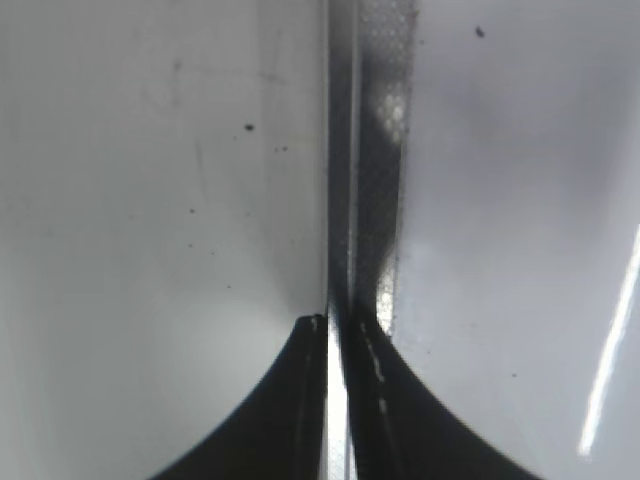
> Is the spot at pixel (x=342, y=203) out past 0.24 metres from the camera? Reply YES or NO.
NO
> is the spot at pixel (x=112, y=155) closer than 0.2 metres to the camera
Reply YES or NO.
YES
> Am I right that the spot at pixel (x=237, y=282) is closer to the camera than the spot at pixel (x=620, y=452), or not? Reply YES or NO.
YES
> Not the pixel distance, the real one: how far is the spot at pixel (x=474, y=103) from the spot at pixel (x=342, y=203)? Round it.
The distance separating the spot at pixel (x=474, y=103) and the spot at pixel (x=342, y=203) is roughly 0.03 metres.
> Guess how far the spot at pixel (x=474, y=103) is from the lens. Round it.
The estimated depth of the spot at pixel (x=474, y=103) from the camera is 0.10 metres.
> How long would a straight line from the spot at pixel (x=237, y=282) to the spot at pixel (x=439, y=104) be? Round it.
A straight line from the spot at pixel (x=237, y=282) to the spot at pixel (x=439, y=104) would be 0.06 metres long.
